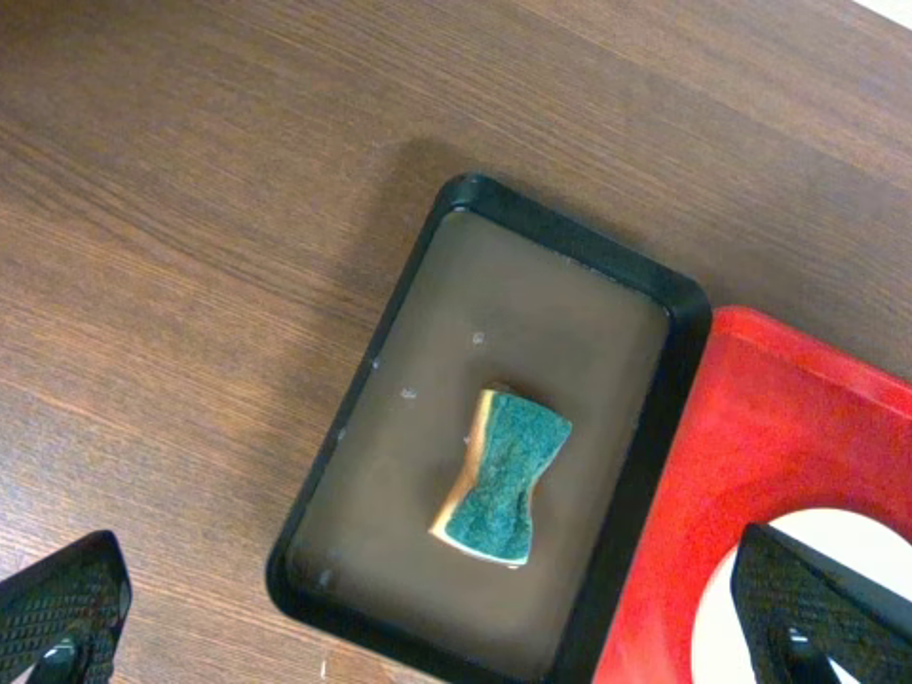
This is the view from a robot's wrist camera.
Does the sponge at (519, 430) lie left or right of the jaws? The answer is right.
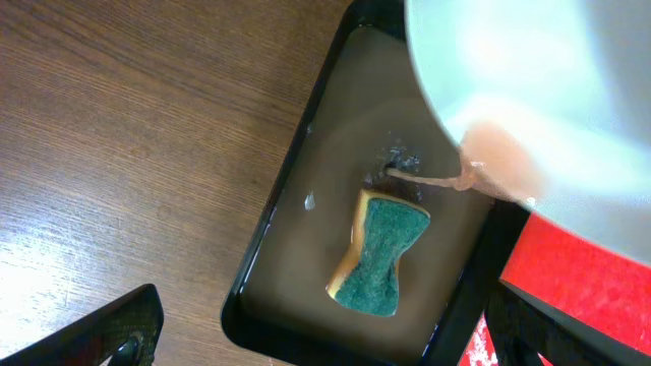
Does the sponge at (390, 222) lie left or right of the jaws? The answer is right.
